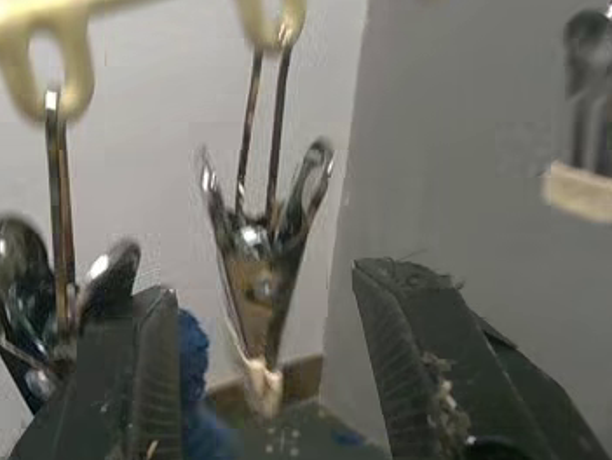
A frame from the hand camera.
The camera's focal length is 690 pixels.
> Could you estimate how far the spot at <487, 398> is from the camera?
Roughly 7.2 cm.
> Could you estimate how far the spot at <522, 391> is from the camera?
Roughly 7.3 cm.
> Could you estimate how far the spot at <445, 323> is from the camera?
Roughly 8.3 cm.
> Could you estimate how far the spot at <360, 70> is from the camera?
Roughly 92.8 cm.
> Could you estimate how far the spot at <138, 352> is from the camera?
Roughly 8.1 cm.
